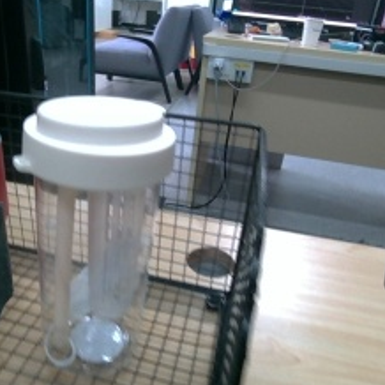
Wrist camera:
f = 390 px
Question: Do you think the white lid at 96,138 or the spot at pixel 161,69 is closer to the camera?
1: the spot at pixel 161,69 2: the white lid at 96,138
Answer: 2

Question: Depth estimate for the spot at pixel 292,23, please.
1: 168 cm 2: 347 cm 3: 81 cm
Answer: 1

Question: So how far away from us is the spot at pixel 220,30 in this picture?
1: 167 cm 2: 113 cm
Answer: 1

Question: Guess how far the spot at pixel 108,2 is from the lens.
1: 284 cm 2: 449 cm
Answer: 2

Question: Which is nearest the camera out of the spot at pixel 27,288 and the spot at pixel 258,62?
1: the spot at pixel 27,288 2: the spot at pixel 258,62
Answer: 1

